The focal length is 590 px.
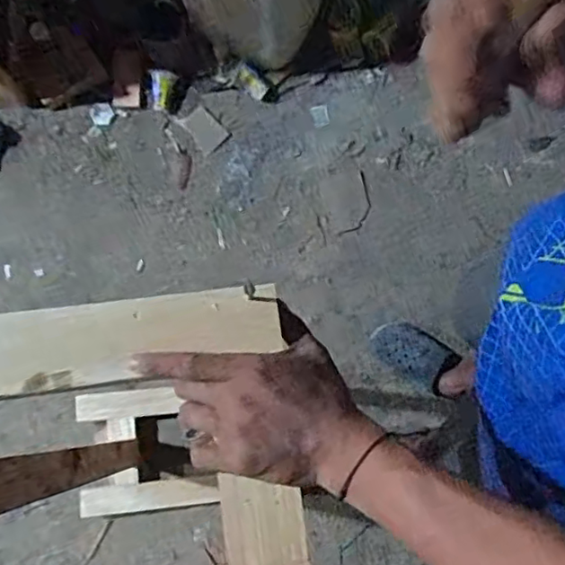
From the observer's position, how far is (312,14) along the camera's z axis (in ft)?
4.857

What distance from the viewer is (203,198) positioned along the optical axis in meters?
1.526

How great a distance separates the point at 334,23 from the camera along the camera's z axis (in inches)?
62.06

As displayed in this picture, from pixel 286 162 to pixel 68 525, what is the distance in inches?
39.99

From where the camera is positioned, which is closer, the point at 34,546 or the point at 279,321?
the point at 279,321

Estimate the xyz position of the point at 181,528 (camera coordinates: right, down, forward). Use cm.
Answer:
(-23.4, 58.3, 137.4)

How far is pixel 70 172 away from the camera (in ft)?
5.107

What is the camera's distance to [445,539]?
1.092 feet

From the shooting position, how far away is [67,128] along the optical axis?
1.570 metres

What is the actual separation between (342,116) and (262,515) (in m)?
1.300

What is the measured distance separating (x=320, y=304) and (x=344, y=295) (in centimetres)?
6.6

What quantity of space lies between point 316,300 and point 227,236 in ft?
0.892

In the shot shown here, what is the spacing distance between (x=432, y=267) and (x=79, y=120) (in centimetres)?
95.2

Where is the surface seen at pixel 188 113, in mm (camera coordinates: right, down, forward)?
(-227, -415, 1555)

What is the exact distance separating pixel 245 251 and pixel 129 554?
760 millimetres

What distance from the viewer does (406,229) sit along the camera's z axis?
151.8 cm

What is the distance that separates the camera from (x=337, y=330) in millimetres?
1427

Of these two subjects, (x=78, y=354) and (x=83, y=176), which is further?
(x=83, y=176)

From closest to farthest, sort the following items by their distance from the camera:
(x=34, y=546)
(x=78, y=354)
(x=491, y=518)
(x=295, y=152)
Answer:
(x=491, y=518) → (x=78, y=354) → (x=34, y=546) → (x=295, y=152)

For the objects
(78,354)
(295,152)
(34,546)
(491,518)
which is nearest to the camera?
(491,518)

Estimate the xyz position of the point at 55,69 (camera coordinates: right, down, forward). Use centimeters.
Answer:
(-52.6, -49.4, 151.8)

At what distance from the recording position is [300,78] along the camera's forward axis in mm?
1585
